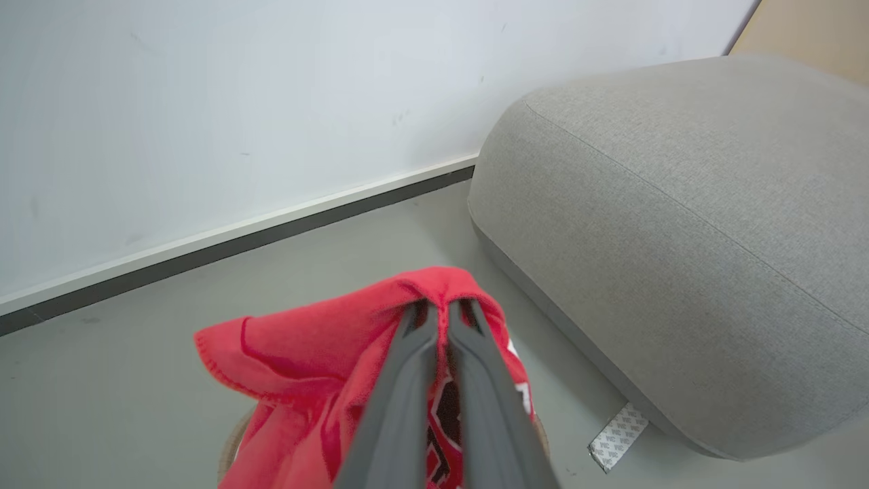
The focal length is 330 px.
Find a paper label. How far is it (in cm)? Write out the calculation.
Location: (617, 435)
Edges: (605, 426), (629, 447)
Span in pixels = √((629 − 605)² + (447 − 426)²) = 32 px
Physical span ≈ 4.6 cm
Depth = focal length × physical span / span in pixels = 330 × 4.6 / 32 = 47.4 cm
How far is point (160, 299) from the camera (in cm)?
55.6
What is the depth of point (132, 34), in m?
0.362
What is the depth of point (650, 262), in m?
0.371
